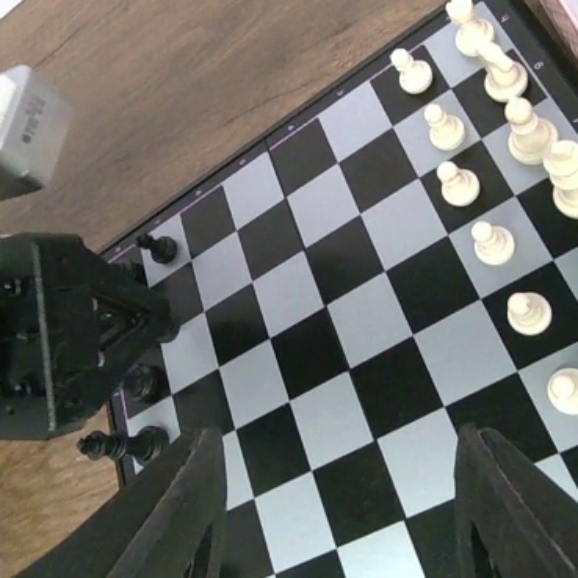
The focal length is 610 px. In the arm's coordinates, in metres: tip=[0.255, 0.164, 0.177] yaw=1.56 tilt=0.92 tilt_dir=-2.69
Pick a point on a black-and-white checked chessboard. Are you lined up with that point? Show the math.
Black-and-white checked chessboard: pixel (370, 320)
Spot straight below the gripper: (548, 475)
Error right in the image ≈ -0.067 m
Error up in the image ≈ 0.063 m
Image right, in the arm's axes = (cos(yaw), sin(yaw)) = (cos(1.56), sin(1.56)) = (0.011, 1.000)
Image up, in the arm's axes = (-sin(yaw), cos(yaw)) = (-1.000, 0.011)
Move = error right * image right + error up * image up = -0.067 * (0.011, 1.000) + 0.063 * (-1.000, 0.011) = (-0.064, -0.066) m
Goal = tip + move = (0.255, 0.164) + (-0.064, -0.066) = (0.191, 0.098) m
Distance to move = sqrt((-0.064)^2 + (-0.066)^2) = 0.092 m
Lined up (within 0.02 m)? 0.092 >= 0.02, so no
